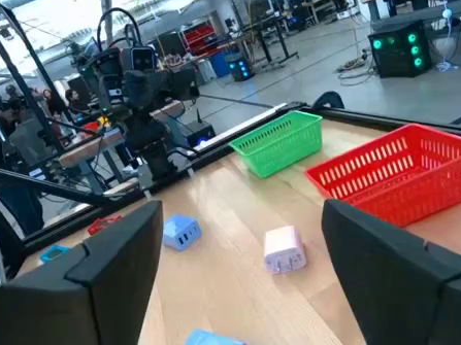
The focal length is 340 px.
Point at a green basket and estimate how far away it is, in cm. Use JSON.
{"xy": [284, 140], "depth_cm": 57.7}
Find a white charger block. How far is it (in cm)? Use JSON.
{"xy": [284, 247], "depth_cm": 35.3}
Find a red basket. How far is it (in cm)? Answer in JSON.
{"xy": [380, 171], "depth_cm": 42.1}
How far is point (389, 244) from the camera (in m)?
0.07
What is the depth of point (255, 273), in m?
0.38
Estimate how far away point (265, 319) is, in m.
0.31
